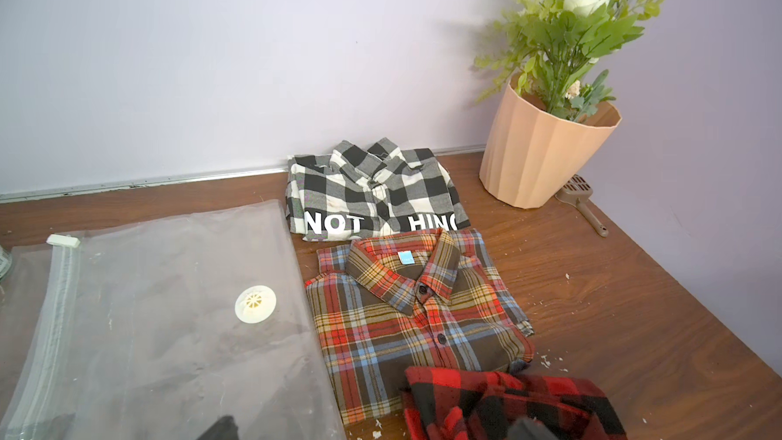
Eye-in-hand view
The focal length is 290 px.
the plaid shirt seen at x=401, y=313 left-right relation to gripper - right
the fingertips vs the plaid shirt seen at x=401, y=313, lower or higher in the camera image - lower
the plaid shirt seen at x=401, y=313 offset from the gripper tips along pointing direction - 25.1 cm
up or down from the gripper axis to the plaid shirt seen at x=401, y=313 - down
